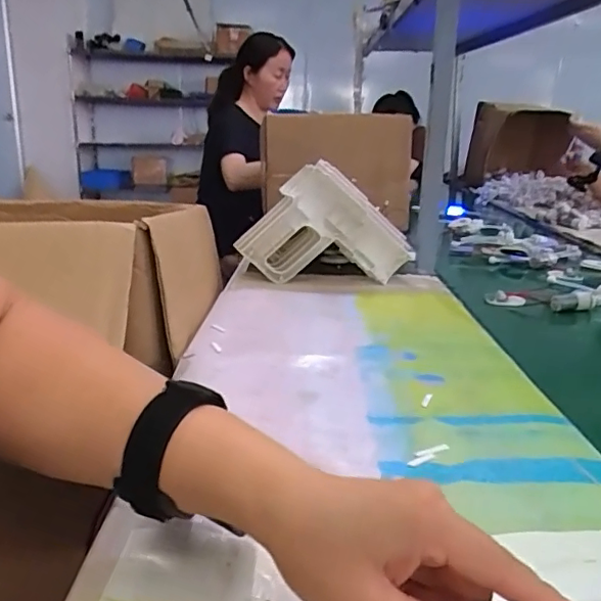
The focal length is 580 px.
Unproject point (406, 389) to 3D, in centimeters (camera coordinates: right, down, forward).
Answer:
(10.0, 8.5, 54.8)

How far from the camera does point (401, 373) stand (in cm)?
58.5

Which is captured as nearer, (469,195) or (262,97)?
(262,97)

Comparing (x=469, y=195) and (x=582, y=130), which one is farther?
(x=469, y=195)

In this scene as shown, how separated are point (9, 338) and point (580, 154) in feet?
5.818

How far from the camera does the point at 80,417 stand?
0.992 feet

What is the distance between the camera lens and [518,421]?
1.562ft

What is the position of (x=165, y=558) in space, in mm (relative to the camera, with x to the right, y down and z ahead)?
(-77, 147, 329)

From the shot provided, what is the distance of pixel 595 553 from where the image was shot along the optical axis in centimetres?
32.5

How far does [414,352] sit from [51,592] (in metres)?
0.470

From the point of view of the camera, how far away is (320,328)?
0.724 m

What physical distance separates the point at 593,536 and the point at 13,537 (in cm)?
57.3

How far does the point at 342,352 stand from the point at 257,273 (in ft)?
1.164

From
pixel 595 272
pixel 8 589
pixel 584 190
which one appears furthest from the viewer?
pixel 584 190

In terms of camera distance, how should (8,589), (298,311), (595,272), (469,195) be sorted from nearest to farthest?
1. (8,589)
2. (298,311)
3. (595,272)
4. (469,195)

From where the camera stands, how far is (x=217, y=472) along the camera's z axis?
270 mm

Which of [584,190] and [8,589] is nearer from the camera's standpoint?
[8,589]

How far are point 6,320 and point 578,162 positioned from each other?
180.9 centimetres

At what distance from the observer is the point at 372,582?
0.719ft

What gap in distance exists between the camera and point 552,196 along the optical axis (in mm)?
1828

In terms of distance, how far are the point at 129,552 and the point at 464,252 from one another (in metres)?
1.030

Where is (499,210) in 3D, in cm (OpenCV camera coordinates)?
(66.6, -30.3, 193.1)

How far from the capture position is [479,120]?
2352 millimetres
